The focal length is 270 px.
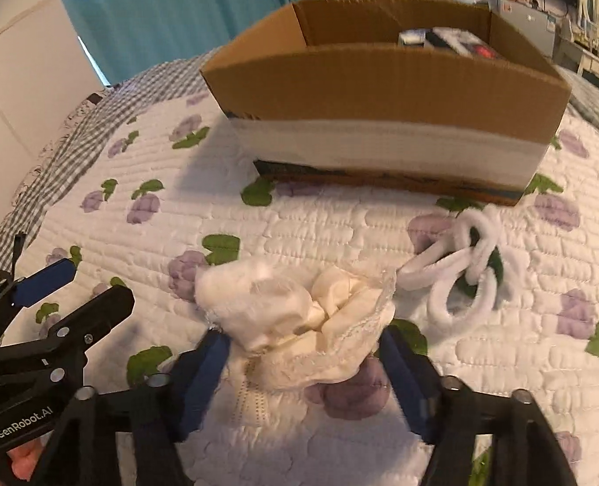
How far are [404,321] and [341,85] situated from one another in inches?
5.13

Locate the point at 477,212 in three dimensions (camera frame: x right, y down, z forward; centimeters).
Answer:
(9.7, -1.8, 12.5)

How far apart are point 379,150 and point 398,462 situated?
0.567ft

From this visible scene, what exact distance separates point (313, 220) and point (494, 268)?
0.398 ft

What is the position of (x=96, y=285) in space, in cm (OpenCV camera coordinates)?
(-20.8, 4.1, 21.8)

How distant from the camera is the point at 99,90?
0.572m

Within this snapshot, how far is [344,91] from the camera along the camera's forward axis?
126 mm

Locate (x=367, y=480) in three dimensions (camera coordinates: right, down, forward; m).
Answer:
(0.032, 0.113, 0.089)

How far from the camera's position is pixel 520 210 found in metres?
0.150

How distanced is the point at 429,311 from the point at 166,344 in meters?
0.173

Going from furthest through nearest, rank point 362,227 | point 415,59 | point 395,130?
1. point 362,227
2. point 395,130
3. point 415,59

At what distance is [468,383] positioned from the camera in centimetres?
10.3

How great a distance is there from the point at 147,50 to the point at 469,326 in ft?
4.121

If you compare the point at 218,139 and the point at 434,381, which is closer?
the point at 434,381

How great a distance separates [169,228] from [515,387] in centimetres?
27.8

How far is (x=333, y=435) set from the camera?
10.8 centimetres

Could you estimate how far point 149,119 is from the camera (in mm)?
353

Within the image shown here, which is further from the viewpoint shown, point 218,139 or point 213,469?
point 218,139

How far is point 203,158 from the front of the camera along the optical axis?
10.24 inches

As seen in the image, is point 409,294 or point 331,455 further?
point 409,294

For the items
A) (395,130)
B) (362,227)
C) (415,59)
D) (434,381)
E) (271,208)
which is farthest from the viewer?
(271,208)

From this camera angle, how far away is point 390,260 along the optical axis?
0.520 feet

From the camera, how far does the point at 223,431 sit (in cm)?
12.6
